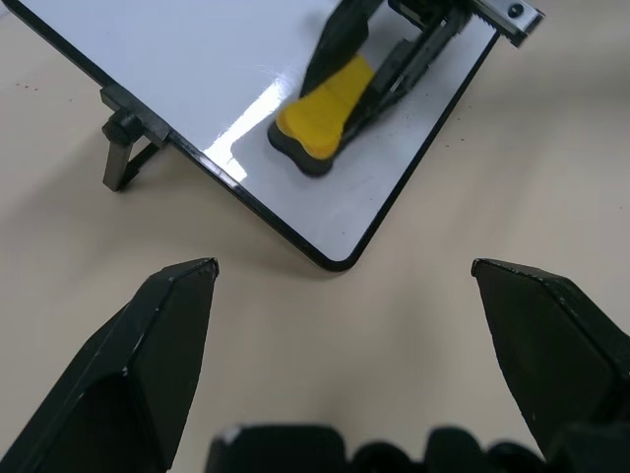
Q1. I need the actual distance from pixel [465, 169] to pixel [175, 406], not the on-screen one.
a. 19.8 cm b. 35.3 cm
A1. a. 19.8 cm

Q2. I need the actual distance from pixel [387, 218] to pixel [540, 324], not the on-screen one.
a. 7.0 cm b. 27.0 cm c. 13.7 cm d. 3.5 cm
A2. c. 13.7 cm

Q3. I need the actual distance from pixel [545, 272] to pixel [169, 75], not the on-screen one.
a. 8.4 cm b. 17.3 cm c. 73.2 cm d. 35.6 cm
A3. b. 17.3 cm

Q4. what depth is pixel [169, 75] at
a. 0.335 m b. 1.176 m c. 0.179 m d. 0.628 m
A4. c. 0.179 m

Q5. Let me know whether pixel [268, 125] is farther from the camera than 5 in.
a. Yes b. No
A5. a. Yes

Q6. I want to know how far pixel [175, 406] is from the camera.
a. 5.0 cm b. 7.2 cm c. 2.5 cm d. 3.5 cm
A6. b. 7.2 cm

